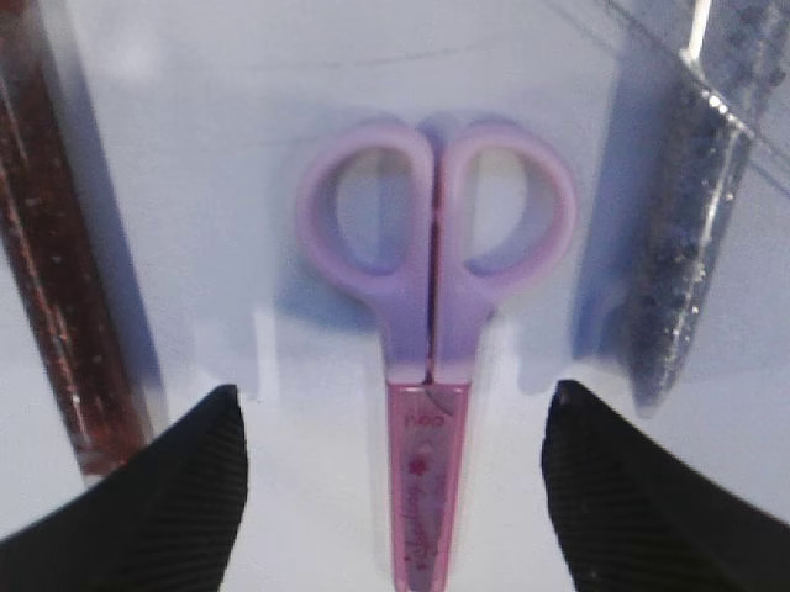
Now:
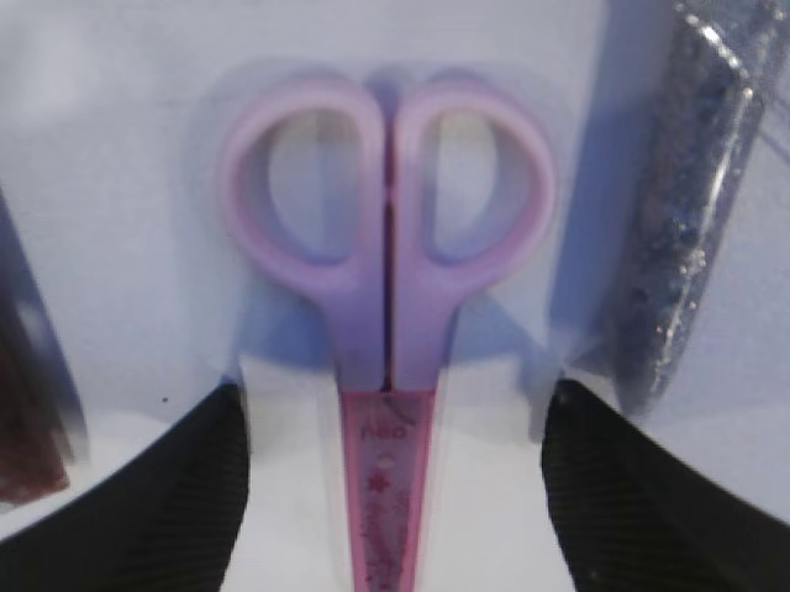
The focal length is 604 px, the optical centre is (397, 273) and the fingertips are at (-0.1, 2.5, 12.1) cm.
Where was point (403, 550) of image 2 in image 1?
[438, 532]
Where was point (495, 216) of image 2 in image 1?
[525, 234]
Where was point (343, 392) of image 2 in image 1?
[391, 384]
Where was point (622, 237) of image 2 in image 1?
[635, 254]
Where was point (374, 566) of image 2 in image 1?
[412, 547]
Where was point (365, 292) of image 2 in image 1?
[413, 297]
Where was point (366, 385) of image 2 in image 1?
[411, 378]
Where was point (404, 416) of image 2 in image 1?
[443, 407]
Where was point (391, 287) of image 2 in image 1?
[435, 294]
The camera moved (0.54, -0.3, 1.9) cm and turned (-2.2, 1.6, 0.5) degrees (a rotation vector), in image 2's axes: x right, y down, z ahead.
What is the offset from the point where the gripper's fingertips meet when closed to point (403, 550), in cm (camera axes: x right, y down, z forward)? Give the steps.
Match in image 1: (438, 532)
Lens distortion: small
With the camera's turn undone = (438, 532) rotated by (2.2, -1.6, -0.5) degrees = (423, 504)
Disparity in y = 504 − 550 = -46 px
Pixels from centre = 504 − 273 = 231 px
Depth = (focal length × move down − pixels from centre × move ahead) ÷ disparity = (604 × (-0.3) − 231 × 1.9) ÷ (-46) = (-181.2 − 438.9) ÷ (-46) = -620.1 ÷ (-46) = 13.5 cm
Right of the camera = (x − centre x) × depth ÷ focal length = (403 − 397) × 13.5 ÷ 604 = 0.1 cm
Down from the camera = (y − centre y) × depth ÷ focal length = (550 − 273) × 13.5 ÷ 604 = 6.2 cm
Offset = (right, down, depth) − fingertips = (0.1, 6.2, 13.5) − (-0.1, 2.5, 12.1) = (0.2, 3.7, 1.4) cm
Is that point where the fingertips would close? no
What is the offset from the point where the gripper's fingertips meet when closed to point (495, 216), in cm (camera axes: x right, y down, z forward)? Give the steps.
Match in image 1: (525, 234)
Lens distortion: small
With the camera's turn undone = (525, 234) rotated by (2.2, -1.6, -0.5) degrees = (507, 210)
Disparity in x = 507 − 495 = 12 px
Pixels from centre = 507 − 397 = 110 px
Depth = (focal length × move right − pixels from centre × move ahead) ÷ disparity = (604 × 0.54 − 110 × 1.9) ÷ 12 = (326.16 − 209) ÷ 12 = 117.16 ÷ 12 = 9.8 cm
Right of the camera = (x − centre x) × depth ÷ focal length = (495 − 397) × 9.8 ÷ 604 = 1.6 cm
Down from the camera = (y − centre y) × depth ÷ focal length = (216 − 273) × 9.8 ÷ 604 = -0.9 cm
Offset = (right, down, depth) − fingertips = (1.6, -0.9, 9.8) − (-0.1, 2.5, 12.1) = (1.7, -3.4, -2.3) cm
Is that point where the fingertips would close? no
